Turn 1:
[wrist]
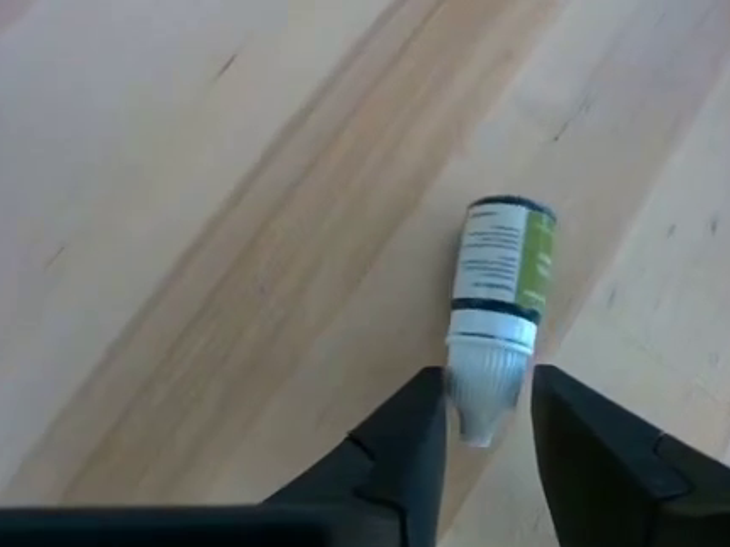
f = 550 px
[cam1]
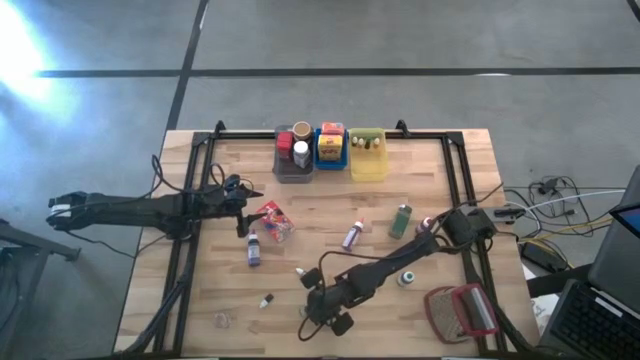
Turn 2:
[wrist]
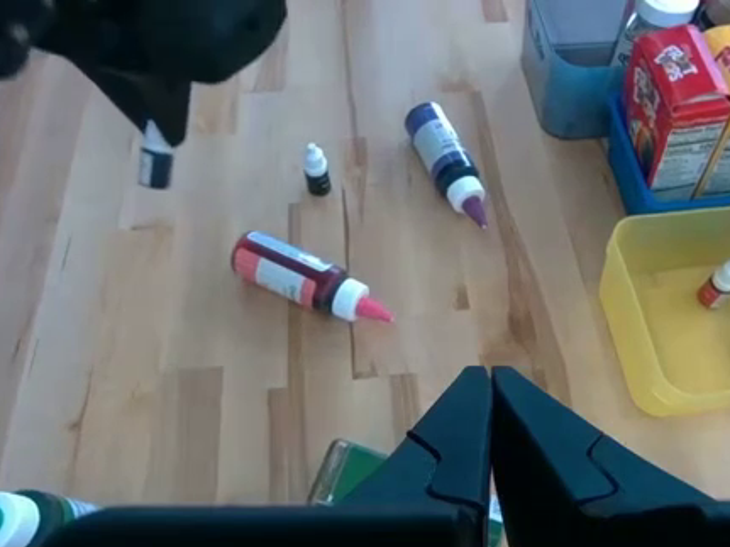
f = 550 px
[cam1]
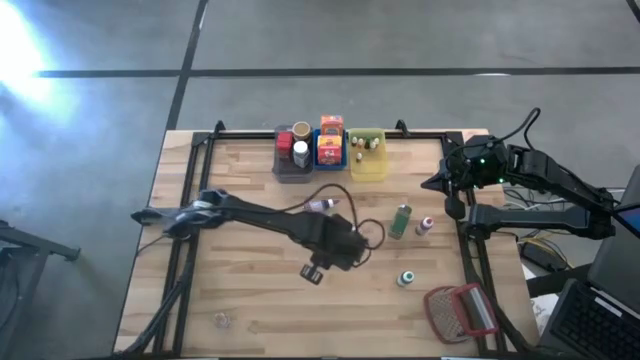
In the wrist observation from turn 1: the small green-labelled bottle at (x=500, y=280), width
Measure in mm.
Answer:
Around 17 mm.
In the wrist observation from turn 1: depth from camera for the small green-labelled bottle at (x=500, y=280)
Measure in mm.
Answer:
Around 105 mm.
